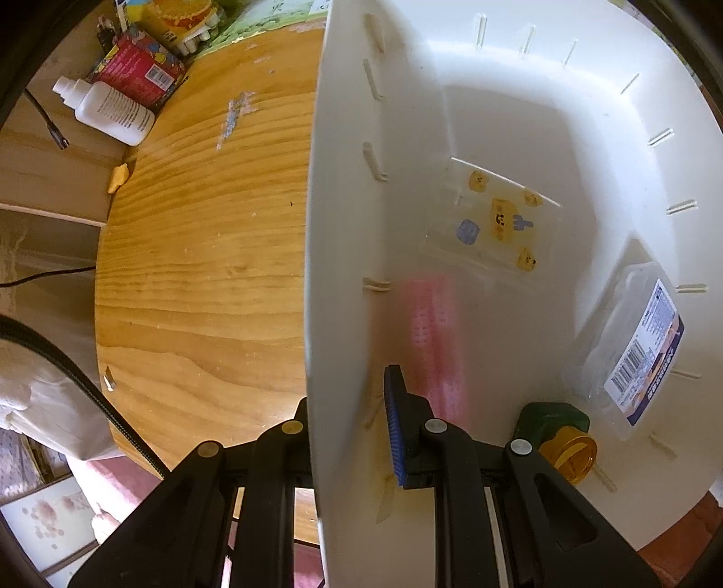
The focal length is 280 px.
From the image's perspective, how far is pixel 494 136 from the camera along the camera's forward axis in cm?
13.0

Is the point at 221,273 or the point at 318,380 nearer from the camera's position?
the point at 318,380

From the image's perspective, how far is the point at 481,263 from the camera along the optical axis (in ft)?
0.434

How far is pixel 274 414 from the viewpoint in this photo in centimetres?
16.3

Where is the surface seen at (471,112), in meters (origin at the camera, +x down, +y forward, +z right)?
(-0.118, 0.131, 0.067)

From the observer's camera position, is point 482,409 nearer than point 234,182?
Yes

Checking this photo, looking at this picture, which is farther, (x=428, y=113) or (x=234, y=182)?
(x=234, y=182)

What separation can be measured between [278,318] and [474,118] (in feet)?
0.567

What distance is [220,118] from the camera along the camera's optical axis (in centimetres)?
16.8

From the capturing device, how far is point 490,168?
0.430 feet

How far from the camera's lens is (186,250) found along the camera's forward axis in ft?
0.566

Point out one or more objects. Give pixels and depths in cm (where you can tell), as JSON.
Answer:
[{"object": "juice carton", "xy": [180, 17]}, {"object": "white plastic bin", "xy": [343, 225]}, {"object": "sticker card", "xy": [497, 222]}, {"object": "gold cap", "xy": [561, 434], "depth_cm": 9.5}, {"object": "red box", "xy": [139, 73]}, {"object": "clear labelled box", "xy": [633, 353]}]

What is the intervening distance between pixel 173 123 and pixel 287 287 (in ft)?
0.710

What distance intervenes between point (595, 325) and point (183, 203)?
0.980ft

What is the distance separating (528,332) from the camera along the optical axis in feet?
0.427

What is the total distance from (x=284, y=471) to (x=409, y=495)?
0.386 ft

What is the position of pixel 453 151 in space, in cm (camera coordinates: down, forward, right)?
(-8.7, 13.4, 5.2)

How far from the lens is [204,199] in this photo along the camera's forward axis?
169 millimetres
